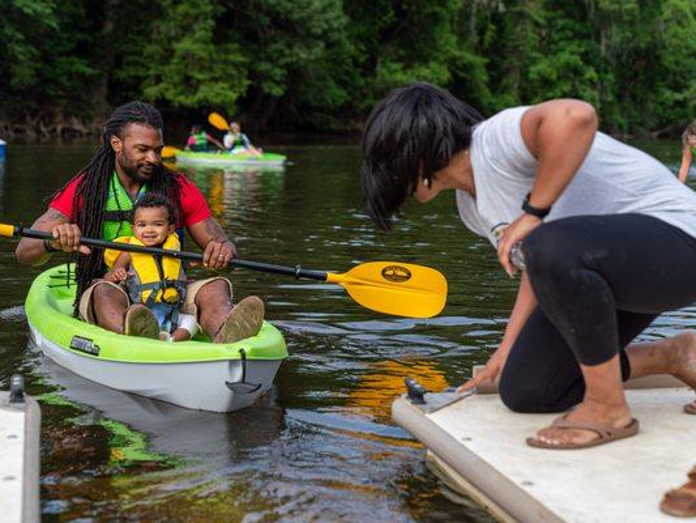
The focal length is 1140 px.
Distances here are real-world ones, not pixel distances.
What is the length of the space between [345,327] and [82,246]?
5.87ft

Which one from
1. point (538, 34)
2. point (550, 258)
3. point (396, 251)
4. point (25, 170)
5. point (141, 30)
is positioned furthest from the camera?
point (538, 34)

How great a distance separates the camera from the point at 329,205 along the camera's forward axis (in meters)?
14.0

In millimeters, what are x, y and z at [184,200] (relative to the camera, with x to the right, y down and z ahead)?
(-773, -288, 5380)

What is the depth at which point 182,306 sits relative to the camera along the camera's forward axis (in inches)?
202

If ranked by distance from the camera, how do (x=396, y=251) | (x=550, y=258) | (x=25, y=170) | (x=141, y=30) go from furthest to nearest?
(x=141, y=30), (x=25, y=170), (x=396, y=251), (x=550, y=258)

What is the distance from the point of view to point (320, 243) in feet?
33.2

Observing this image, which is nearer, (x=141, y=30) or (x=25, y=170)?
(x=25, y=170)

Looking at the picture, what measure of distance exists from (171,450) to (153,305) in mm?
1149

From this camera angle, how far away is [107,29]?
3372cm

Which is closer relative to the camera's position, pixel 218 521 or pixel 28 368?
pixel 218 521

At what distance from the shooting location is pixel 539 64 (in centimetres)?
4266

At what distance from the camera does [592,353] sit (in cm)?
304

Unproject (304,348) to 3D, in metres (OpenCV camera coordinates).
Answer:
(-0.22, 0.44, 5.83)

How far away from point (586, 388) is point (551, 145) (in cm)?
73

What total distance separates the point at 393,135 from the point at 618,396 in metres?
0.95

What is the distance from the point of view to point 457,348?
5837mm

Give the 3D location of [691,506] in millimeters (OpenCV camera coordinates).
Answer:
(784, 559, 2605)

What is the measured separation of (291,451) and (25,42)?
28667 millimetres

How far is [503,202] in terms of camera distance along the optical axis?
3.15 metres

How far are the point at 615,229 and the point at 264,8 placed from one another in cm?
3106

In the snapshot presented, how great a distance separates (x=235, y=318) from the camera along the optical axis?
15.2 feet

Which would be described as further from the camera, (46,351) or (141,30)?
(141,30)
